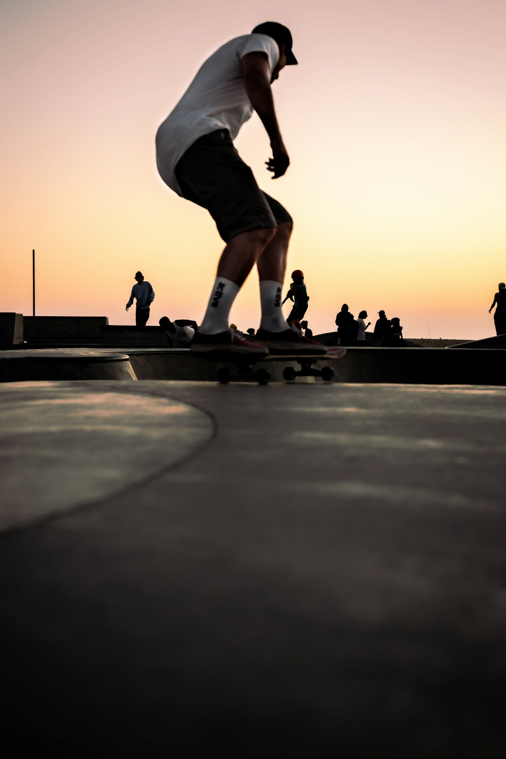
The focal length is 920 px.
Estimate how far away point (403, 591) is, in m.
1.84
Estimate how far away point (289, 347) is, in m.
4.17
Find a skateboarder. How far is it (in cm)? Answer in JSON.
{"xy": [234, 183], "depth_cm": 380.5}
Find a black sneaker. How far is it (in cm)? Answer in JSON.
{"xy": [226, 345], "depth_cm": 386.1}
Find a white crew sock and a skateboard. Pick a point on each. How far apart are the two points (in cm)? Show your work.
White crew sock: pixel (219, 307), depth ≈ 385.3 cm
Skateboard: pixel (263, 373), depth ≈ 392.4 cm
Offset in the image plane ≈ 33.4 cm
Depth offset = 392.4 − 385.3 = 7.1 cm
Total distance = √(offset in the image plane² + depth offset²) = √(33.4² + 7.1²) = 34.1 cm
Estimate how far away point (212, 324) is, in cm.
387.5
